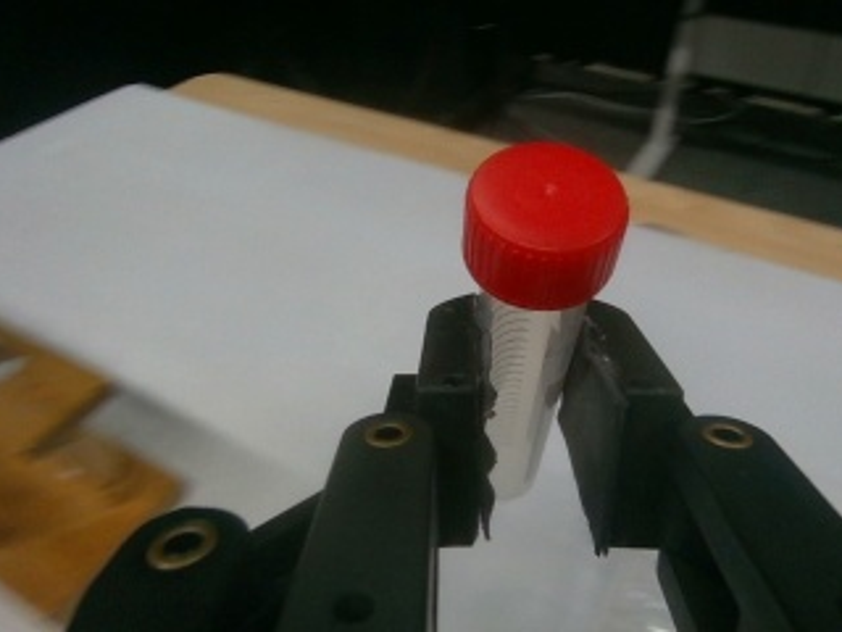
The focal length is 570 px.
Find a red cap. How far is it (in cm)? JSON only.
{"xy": [548, 198], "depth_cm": 5.8}
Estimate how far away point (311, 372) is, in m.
0.321
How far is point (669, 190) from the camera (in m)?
0.490
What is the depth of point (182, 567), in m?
0.053
